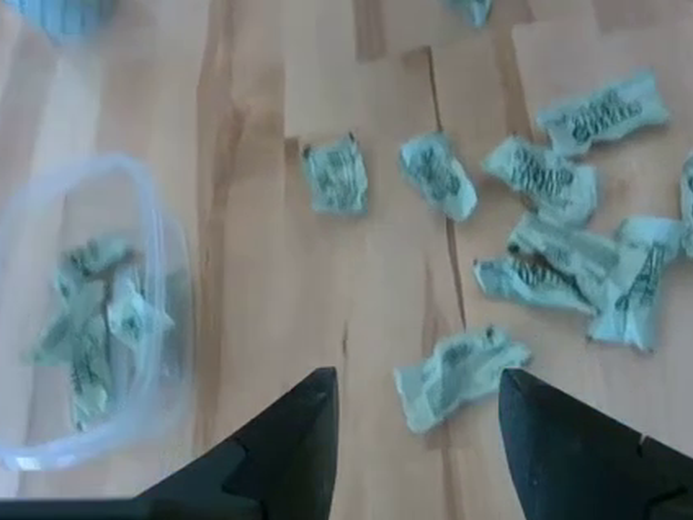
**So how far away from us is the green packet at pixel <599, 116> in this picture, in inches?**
9.7

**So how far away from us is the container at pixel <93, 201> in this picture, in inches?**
12.4

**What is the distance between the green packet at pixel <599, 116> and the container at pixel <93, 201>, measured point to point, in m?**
0.283

